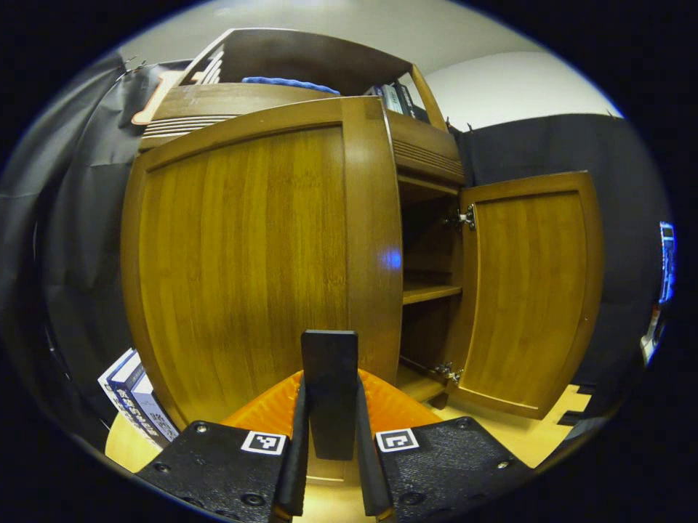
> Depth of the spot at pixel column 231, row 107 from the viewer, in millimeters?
208 mm, roughly.
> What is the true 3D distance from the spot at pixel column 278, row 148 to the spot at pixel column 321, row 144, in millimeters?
I get 33 mm.
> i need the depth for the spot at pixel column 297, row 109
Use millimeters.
152 mm, roughly.
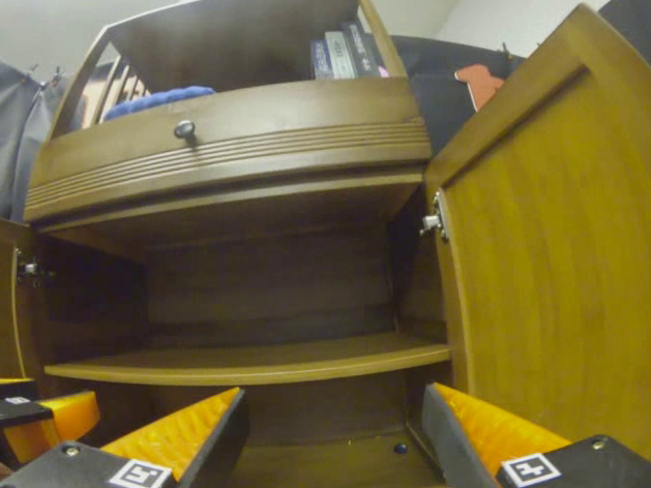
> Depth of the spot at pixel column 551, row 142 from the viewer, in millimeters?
157 mm, roughly.
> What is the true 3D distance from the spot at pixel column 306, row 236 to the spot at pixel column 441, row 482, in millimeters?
I get 592 mm.
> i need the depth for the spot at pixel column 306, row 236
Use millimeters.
688 mm, roughly.
